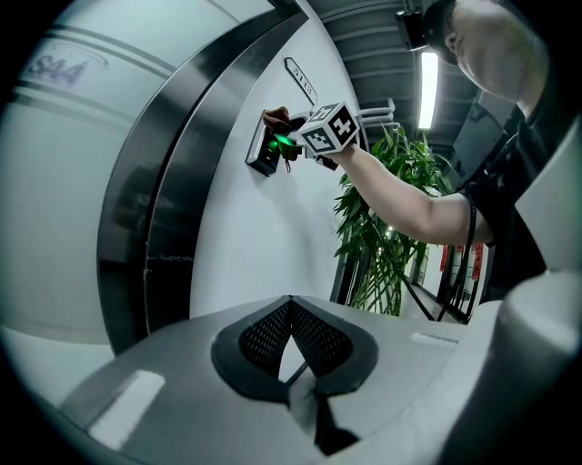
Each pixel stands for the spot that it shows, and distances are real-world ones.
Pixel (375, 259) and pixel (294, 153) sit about 620 mm from each other.
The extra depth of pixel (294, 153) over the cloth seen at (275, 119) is 73 mm.
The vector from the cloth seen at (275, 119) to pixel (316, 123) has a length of 132 mm.
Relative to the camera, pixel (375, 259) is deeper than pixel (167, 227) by 448 mm.
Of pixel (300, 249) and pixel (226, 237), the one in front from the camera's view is pixel (226, 237).
